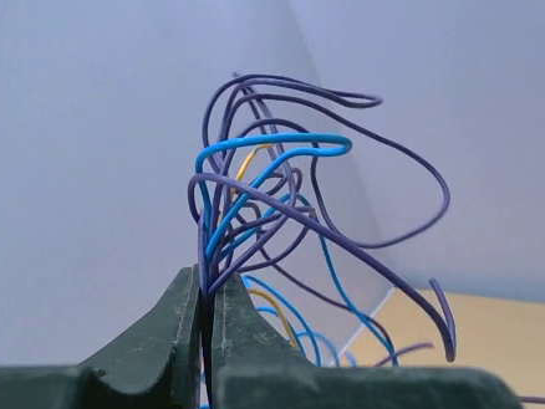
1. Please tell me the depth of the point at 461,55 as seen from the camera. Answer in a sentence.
Along the camera's viewing axis, the point at 461,55 is 83.9 centimetres out.
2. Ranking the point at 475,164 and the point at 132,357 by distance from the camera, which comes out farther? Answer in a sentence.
In this photo, of the point at 475,164 and the point at 132,357, the more distant one is the point at 475,164.
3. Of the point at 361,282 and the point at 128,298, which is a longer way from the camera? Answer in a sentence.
Depth comparison of the point at 361,282 and the point at 128,298: the farther is the point at 361,282.
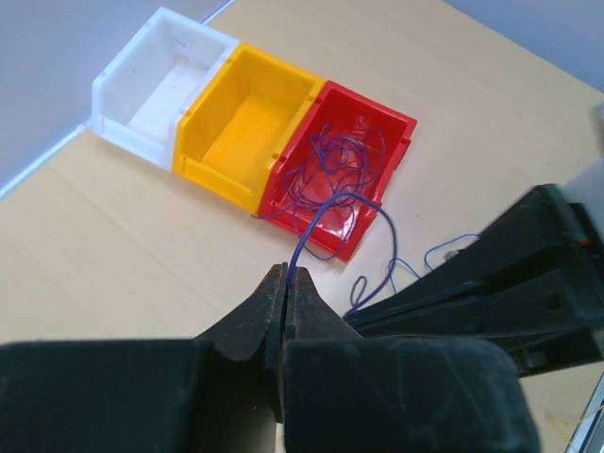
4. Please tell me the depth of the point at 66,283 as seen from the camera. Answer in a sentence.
Along the camera's viewing axis, the point at 66,283 is 43.5 centimetres out.
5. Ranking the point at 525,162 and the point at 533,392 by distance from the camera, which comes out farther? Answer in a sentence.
In this photo, of the point at 525,162 and the point at 533,392, the more distant one is the point at 525,162.
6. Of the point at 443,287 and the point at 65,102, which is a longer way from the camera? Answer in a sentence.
Depth comparison of the point at 443,287 and the point at 65,102: the farther is the point at 65,102.
